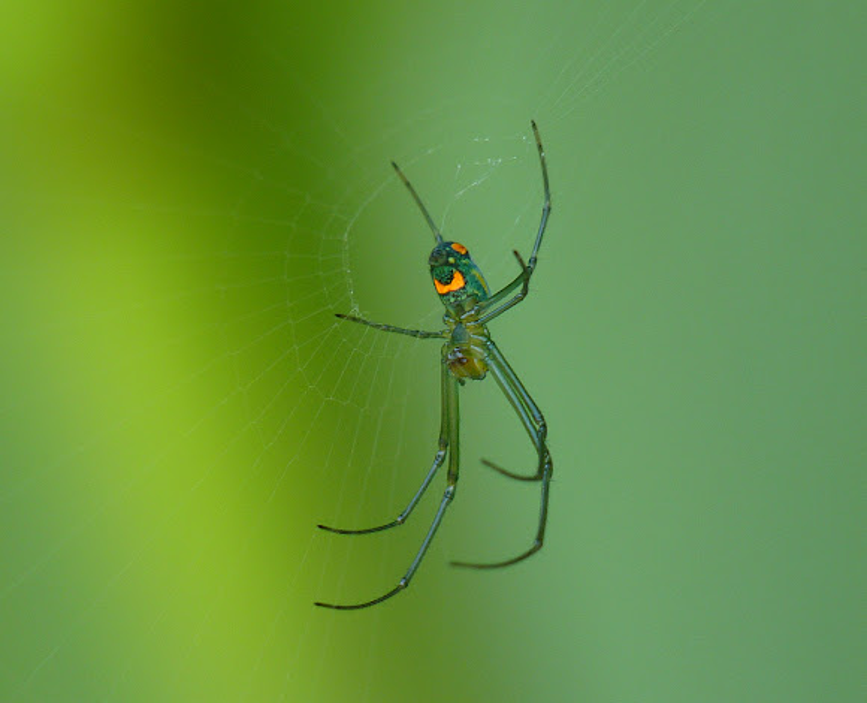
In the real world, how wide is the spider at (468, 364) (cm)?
around 0.9cm
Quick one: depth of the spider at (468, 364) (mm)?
around 50mm
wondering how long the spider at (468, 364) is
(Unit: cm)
around 2.0cm
